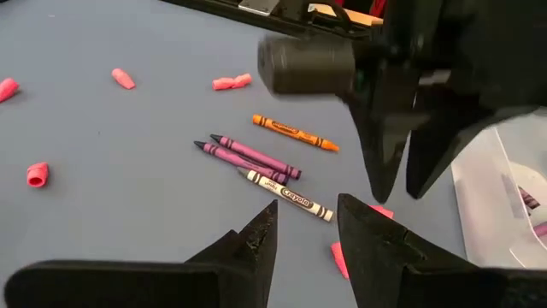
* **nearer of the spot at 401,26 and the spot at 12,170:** The spot at 401,26.
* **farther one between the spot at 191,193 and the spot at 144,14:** The spot at 144,14.
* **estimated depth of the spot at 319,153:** 27 centimeters.
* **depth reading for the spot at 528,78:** 9 centimeters.
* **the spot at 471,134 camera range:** 15 centimeters.
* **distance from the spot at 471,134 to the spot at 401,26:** 7 centimeters.
